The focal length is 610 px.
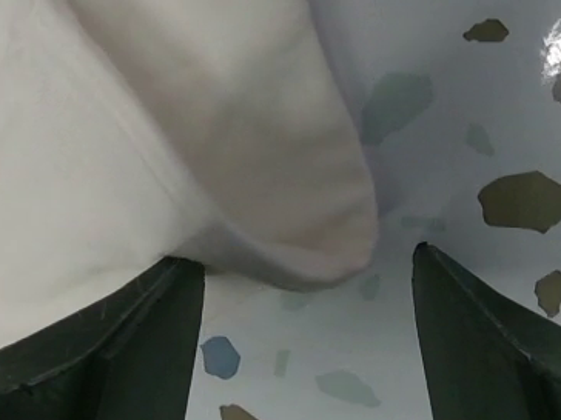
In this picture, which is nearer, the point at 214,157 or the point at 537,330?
the point at 537,330

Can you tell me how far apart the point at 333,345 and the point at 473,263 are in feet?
0.150

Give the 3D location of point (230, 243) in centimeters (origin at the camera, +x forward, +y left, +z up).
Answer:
(14.4, 1.2, -0.8)

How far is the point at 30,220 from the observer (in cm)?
16.2

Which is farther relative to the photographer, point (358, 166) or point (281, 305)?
point (281, 305)

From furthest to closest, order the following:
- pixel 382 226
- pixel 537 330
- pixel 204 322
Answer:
1. pixel 204 322
2. pixel 382 226
3. pixel 537 330

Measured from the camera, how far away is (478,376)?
0.305ft

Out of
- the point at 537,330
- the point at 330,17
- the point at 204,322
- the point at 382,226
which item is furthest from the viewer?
the point at 204,322

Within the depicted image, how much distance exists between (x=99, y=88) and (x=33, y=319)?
77mm

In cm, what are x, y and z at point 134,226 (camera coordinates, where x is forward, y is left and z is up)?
(15.1, 3.6, -0.4)

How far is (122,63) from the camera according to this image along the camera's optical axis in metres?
0.135

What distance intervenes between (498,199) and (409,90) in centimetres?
3.4

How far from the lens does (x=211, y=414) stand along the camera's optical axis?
190 mm

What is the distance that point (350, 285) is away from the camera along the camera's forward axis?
0.519 feet

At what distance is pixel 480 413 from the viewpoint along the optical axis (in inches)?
3.63

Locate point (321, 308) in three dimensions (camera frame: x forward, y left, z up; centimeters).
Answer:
(16.3, -1.1, -2.6)

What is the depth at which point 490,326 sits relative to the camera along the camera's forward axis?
0.092 meters

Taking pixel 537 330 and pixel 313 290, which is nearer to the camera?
pixel 537 330

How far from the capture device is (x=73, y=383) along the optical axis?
0.237 feet

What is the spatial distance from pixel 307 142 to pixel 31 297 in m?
0.093

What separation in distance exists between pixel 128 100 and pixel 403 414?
4.51 inches

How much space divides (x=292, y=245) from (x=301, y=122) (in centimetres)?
3.0

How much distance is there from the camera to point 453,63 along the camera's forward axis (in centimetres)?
12.7
